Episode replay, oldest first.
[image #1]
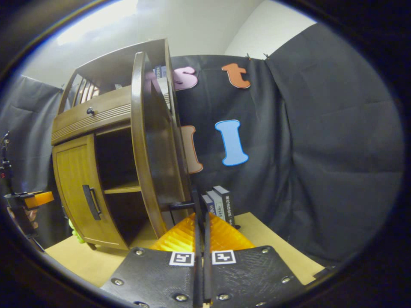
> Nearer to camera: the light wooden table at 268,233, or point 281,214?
That would be the light wooden table at 268,233.
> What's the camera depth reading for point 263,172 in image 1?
Approximately 30.7 inches.
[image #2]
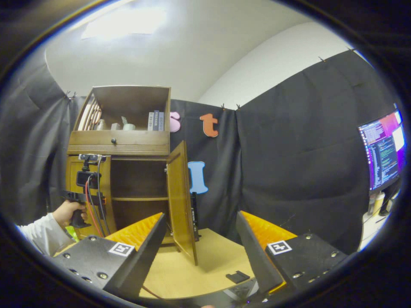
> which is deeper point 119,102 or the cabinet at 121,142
The more distant is point 119,102.
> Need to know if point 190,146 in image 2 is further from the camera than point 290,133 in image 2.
yes
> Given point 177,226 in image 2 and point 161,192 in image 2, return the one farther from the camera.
It's point 161,192 in image 2.
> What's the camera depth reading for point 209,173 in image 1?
Looks like 31.0 inches.
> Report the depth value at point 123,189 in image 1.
Its depth is about 14.0 inches.
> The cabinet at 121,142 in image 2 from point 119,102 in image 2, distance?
21.8 inches or so.
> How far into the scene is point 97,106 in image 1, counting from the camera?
I'd say 13.2 inches.
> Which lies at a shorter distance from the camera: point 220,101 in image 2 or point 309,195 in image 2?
The nearer one is point 309,195 in image 2.
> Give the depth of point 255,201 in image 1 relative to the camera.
It's 30.8 inches away.
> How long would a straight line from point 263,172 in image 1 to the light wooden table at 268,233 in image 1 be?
About 16.5 inches apart.
